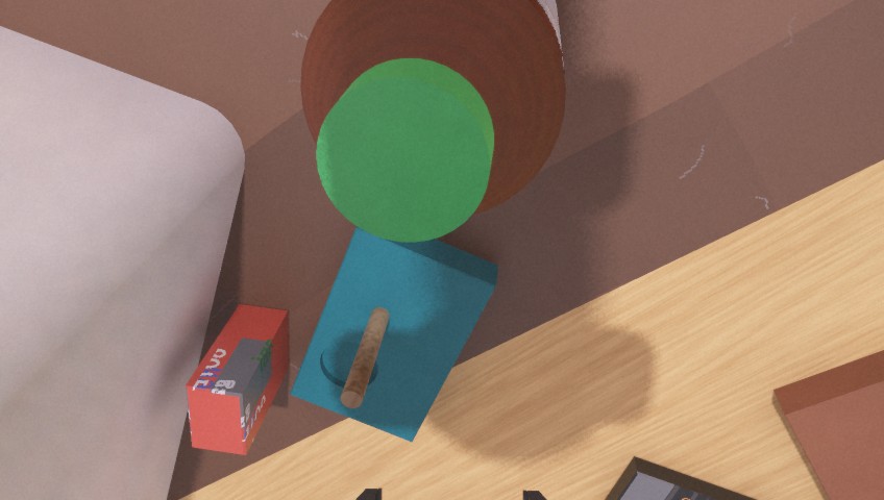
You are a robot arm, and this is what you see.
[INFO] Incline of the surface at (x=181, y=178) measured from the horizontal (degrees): 90°
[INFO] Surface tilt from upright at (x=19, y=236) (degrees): 0°
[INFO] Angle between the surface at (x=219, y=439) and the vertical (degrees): 90°
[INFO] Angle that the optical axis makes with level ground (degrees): 61°
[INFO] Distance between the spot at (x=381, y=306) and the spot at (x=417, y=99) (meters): 0.159 m
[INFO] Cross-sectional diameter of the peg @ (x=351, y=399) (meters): 0.007 m
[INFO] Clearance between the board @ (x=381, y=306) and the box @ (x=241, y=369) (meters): 0.005 m
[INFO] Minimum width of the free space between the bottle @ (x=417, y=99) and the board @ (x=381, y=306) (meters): 0.048 m
